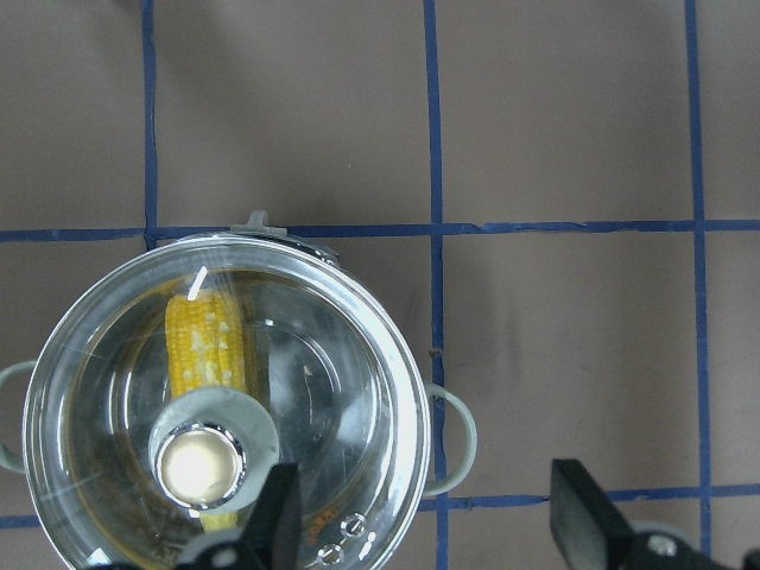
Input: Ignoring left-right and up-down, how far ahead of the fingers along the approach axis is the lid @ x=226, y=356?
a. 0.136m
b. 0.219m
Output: b. 0.219m
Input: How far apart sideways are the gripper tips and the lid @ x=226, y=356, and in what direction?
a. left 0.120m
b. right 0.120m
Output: a. left 0.120m
